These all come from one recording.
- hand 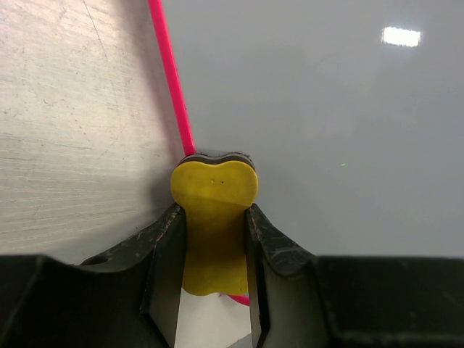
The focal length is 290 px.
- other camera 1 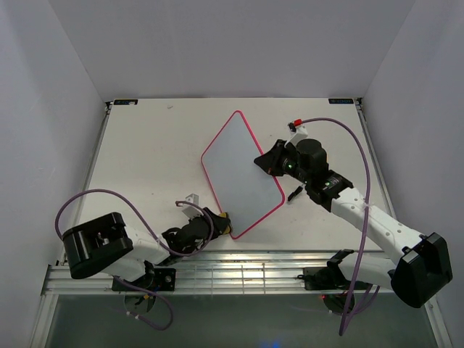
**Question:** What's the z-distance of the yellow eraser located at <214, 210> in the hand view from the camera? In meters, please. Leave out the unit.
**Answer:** 0.13

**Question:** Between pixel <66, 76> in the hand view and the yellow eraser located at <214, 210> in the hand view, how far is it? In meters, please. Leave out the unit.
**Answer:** 0.08

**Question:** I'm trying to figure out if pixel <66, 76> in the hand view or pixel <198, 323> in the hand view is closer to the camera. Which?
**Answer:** pixel <66, 76> in the hand view

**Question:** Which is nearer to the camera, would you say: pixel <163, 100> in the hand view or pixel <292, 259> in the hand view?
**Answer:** pixel <292, 259> in the hand view

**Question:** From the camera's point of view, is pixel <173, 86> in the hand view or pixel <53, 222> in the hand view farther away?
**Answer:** pixel <173, 86> in the hand view

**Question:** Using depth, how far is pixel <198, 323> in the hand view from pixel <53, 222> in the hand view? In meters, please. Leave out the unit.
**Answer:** 0.10

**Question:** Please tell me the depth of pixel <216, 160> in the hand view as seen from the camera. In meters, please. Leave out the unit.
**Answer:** 0.13

